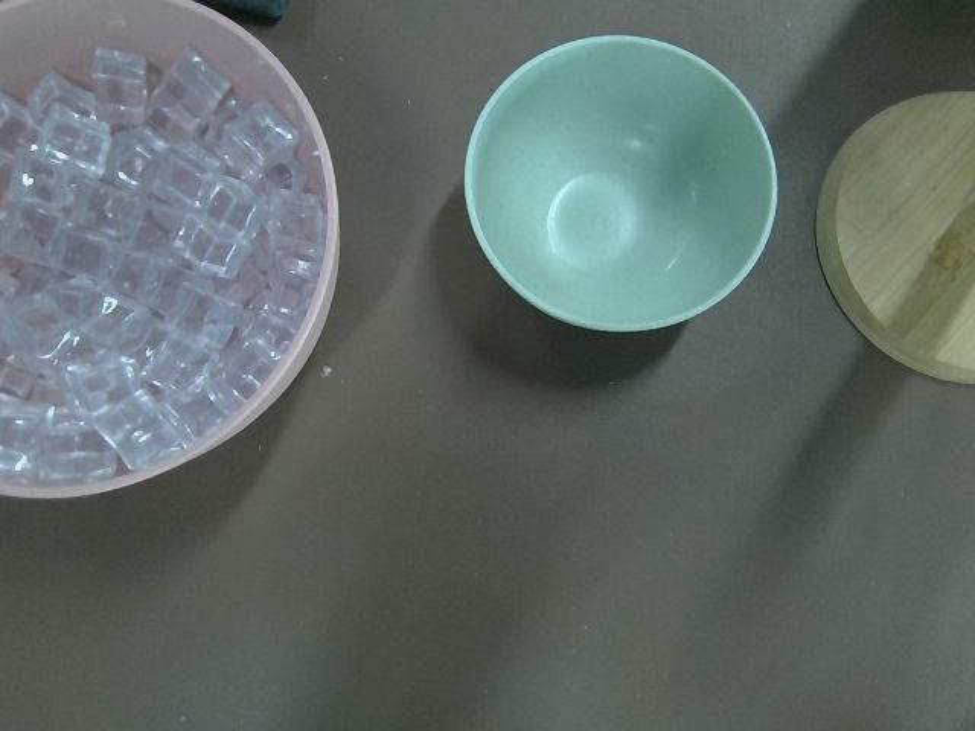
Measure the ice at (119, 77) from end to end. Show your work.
Physical span ≈ 3.0 cm
Edge pixels: (119, 51), (119, 124)
Span in the image = 124 − 51 = 73 px
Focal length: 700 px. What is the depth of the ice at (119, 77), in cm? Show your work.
Depth = focal length × physical span ÷ span in the image = 700 × 3.0 ÷ 73 = 28.8 cm
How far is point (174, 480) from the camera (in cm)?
34.0
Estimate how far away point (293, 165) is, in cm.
29.2
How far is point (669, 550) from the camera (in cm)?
33.3
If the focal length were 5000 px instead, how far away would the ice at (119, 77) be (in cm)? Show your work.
Depth = focal length × physical span ÷ span in the image = 5000 × 3.0 ÷ 73 = 205.5 cm
